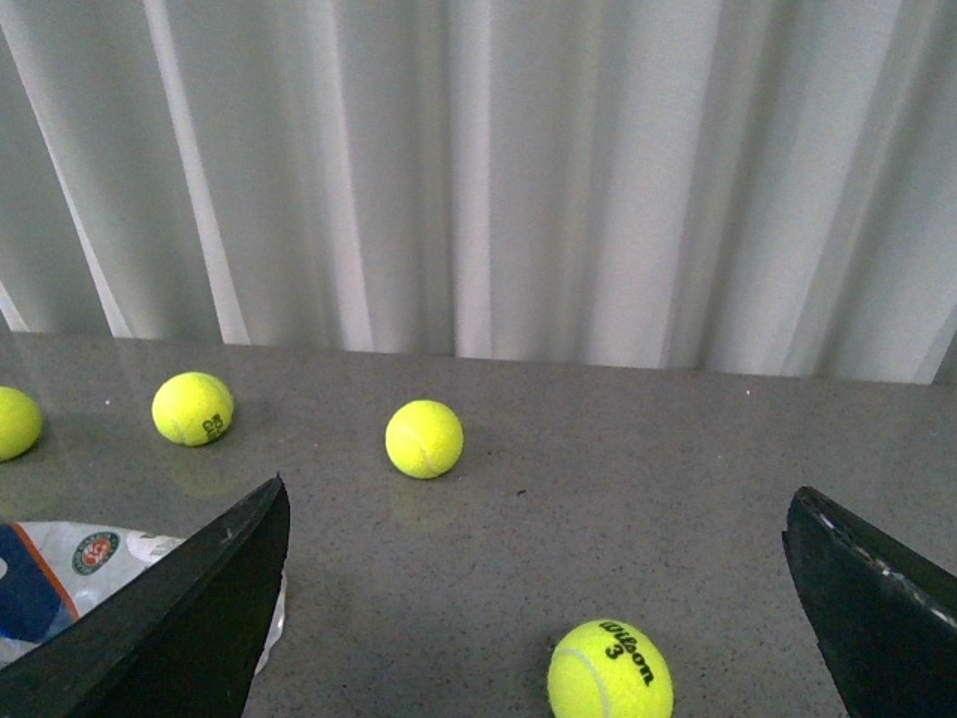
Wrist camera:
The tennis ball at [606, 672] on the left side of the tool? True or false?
false
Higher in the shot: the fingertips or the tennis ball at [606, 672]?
the fingertips
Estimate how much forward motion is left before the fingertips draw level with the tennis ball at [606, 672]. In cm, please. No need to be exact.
11 cm
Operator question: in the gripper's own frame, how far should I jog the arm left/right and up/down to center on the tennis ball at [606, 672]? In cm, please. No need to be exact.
right by 6 cm and down by 22 cm
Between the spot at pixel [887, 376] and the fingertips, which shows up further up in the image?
the spot at pixel [887, 376]
